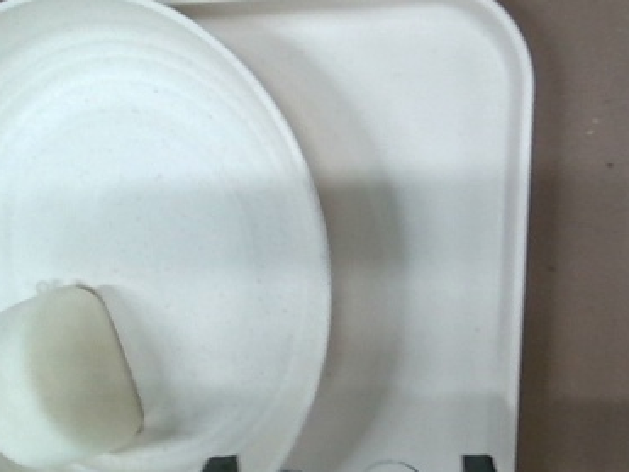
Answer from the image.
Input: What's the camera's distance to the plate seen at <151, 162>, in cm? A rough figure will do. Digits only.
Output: 26
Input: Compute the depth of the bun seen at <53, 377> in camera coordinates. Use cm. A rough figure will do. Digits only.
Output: 23
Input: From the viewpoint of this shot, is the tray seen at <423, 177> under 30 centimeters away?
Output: yes
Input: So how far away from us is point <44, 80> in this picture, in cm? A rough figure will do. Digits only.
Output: 27
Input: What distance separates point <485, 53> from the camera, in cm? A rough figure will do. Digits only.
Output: 20
